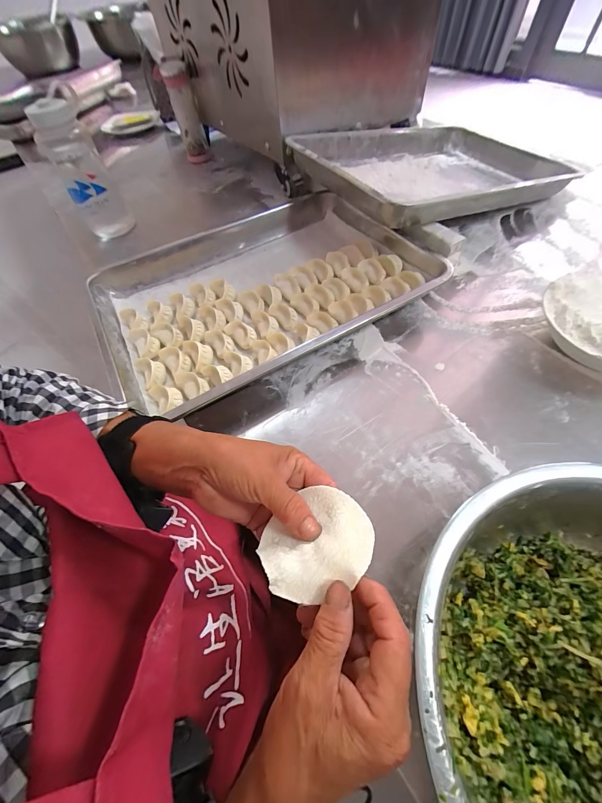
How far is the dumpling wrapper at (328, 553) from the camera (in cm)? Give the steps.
Edges: (316, 485), (316, 605)
Actual size ≈ 8.2 cm
Size in the image = 605 - 485 = 120 px
Focal length ≈ 310 px
Depth = focal length × actual size / size in the image = 310 × 8.2 / 120 = 21.2 cm
